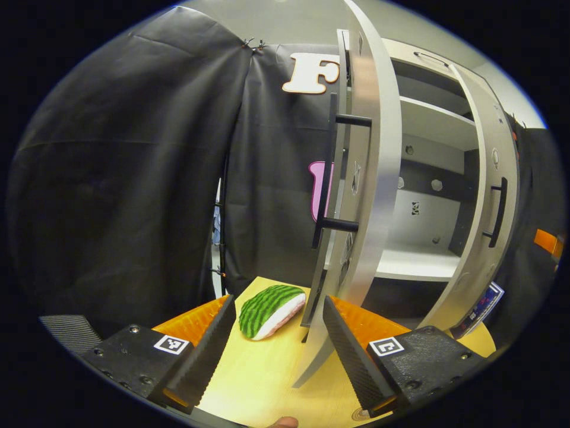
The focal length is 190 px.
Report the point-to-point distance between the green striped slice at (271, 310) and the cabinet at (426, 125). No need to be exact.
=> Around 0.76 metres.
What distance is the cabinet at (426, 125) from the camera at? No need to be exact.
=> Around 0.38 metres.
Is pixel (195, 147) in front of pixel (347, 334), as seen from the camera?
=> Nope.
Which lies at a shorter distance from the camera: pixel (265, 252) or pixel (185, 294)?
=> Pixel (185, 294).
